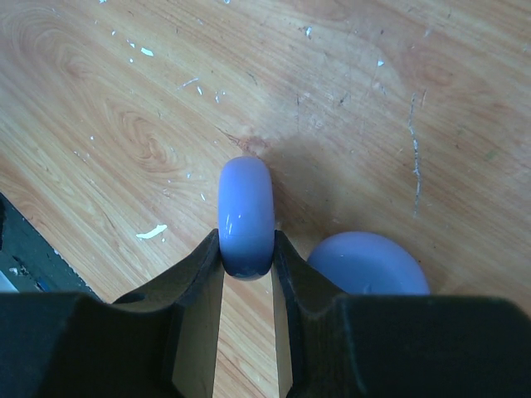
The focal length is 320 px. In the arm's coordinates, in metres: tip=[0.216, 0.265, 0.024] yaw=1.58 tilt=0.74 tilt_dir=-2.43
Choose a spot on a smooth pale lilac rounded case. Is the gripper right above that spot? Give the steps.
Smooth pale lilac rounded case: at (246, 211)
Spot straight below the gripper: (262, 229)
Error right in the picture ≈ 0.015 m (measured parallel to the ground, though from here the point appears left of the landing spot)
Error up in the picture ≈ 0.025 m
Picture right, in the arm's axes = (cos(yaw), sin(yaw)) = (cos(1.58), sin(1.58)) = (-0.009, 1.000)
Picture up, in the arm's axes = (-sin(yaw), cos(yaw)) = (-1.000, -0.009)
Move = error right × picture right + error up × picture up = 0.015 × (-0.009, 1.000) + 0.025 × (-1.000, -0.009) = (-0.025, 0.015) m
Goal = tip + move = (0.216, 0.265) + (-0.025, 0.015) = (0.191, 0.280) m
Length of the move = √((-0.025)² + 0.015²) = 0.029 m
Lined up (within 0.02 m)? 0.029 ≥ 0.02, so no
